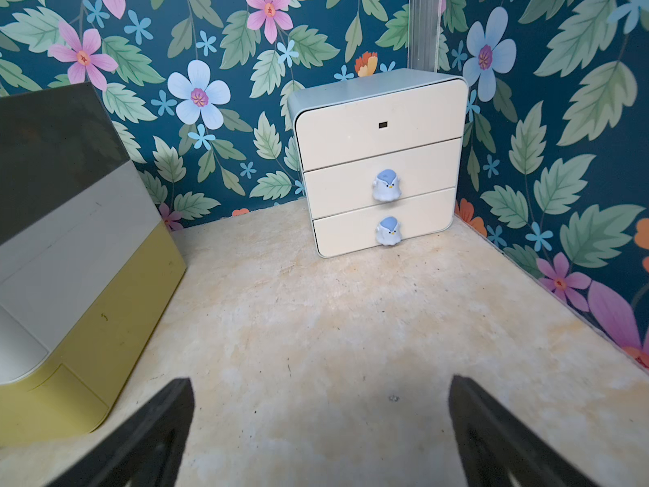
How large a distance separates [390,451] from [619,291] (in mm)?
239

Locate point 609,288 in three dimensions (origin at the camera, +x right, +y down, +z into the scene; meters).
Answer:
(0.255, 0.037, 0.255)

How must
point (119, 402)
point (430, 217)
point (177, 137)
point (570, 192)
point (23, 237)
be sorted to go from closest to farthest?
point (23, 237) < point (119, 402) < point (570, 192) < point (430, 217) < point (177, 137)

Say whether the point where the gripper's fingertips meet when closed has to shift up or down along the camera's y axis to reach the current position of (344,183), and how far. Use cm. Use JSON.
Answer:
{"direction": "up", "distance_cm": 11.1}

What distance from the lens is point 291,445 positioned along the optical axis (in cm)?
19.1

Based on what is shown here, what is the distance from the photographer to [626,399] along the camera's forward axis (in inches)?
7.44

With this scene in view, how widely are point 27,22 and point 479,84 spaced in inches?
22.91

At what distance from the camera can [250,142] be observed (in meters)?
0.46

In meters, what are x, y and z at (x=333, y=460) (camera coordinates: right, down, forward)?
(0.006, 0.132, 0.181)

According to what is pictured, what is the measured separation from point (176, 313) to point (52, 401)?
12.2 centimetres

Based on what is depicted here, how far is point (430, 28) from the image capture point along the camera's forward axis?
404 millimetres

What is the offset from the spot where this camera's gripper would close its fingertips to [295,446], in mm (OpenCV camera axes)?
(-17, 82, 94)

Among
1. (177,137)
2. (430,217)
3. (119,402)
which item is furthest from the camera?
(177,137)

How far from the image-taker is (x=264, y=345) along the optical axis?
25.9 cm

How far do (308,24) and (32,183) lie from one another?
385 millimetres

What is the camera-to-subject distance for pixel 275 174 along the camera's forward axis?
495 mm

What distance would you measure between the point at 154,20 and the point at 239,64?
11.6cm

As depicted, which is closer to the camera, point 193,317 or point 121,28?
point 193,317

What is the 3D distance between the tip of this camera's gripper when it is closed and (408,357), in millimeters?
157

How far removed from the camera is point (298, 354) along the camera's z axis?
246mm

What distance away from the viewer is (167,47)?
372 millimetres

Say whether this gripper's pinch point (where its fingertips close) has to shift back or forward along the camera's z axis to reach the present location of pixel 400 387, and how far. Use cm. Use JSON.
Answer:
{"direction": "forward", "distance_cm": 11.6}

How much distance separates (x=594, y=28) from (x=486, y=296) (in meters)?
0.23

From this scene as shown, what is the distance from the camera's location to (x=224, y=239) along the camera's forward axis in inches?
16.63

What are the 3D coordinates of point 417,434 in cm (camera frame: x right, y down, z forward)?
(6.1, 11.8, 18.7)

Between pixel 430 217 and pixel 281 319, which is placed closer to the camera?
pixel 281 319

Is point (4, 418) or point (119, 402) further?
point (119, 402)
